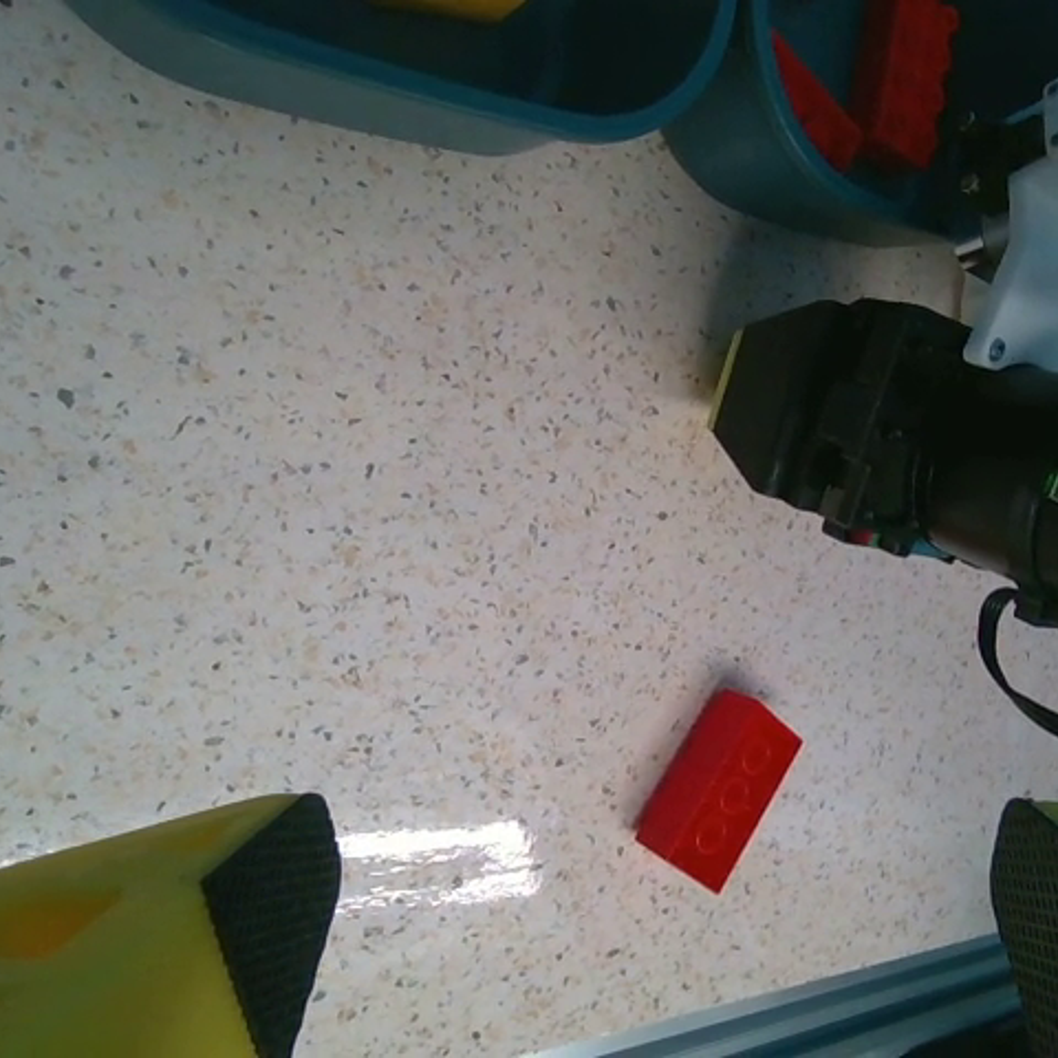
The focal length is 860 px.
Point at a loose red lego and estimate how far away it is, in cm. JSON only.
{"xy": [719, 787], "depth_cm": 30.1}
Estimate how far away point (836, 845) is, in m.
0.37
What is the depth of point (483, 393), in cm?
25.9
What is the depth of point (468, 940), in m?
0.27
